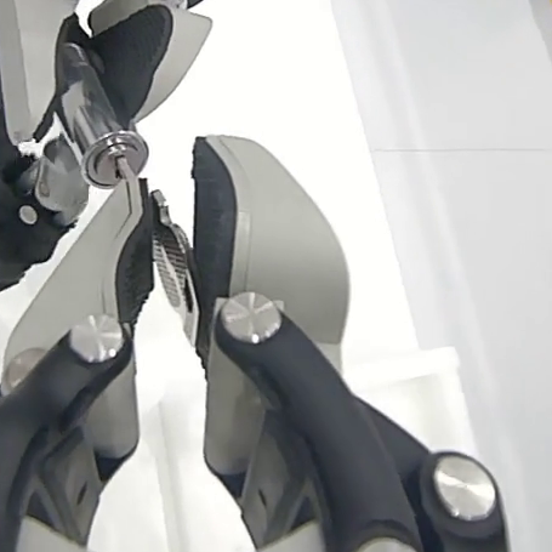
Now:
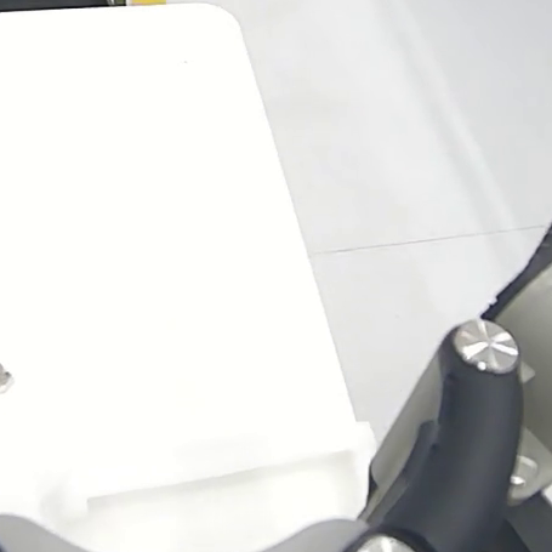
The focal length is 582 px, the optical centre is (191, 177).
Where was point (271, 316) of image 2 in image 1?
[341, 229]
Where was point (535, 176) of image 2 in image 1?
[447, 102]
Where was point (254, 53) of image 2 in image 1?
out of view
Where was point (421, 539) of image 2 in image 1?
on the gripper
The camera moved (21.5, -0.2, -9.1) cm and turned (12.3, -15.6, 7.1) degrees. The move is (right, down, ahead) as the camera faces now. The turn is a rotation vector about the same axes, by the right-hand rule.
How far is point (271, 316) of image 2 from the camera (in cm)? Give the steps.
Same point in image 1: (341, 229)
Lens distortion: small
With the camera's turn undone = (341, 229) rotated by (-12.3, 15.6, -7.1) degrees = (554, 341)
Parallax in x = 554 - 271 = 283 px
Pixels from centre = 554 - 191 = 363 px
Depth = (focal length * move right - pixels from centre * move ahead) / parallax = (582 * 21.5 - 363 * (-9.1)) / 283 = (12513 - (-3303.3)) / 283 = 15816.3 / 283 = 55.9 cm
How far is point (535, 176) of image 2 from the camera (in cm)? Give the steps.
Same point in image 1: (447, 102)
Lens distortion: too large to triangulate
Depth by eye: about 142.9 cm
